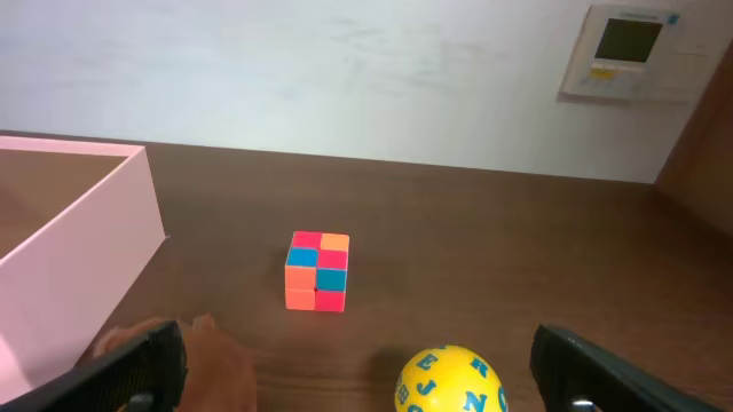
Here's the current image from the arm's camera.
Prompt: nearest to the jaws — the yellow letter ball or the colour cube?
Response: yellow letter ball

